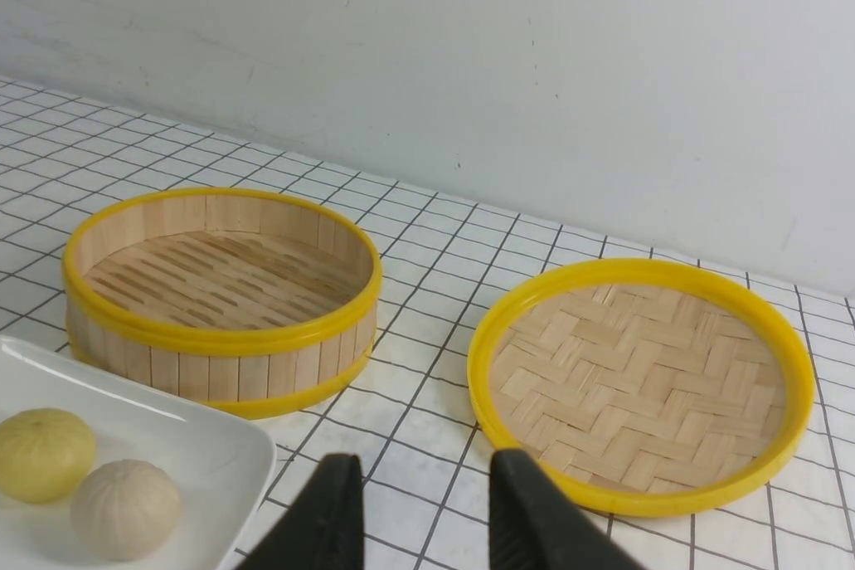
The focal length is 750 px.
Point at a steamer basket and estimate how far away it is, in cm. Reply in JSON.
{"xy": [222, 279], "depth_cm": 59.1}
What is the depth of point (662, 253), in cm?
79.6
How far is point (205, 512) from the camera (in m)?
0.41
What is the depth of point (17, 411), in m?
0.46
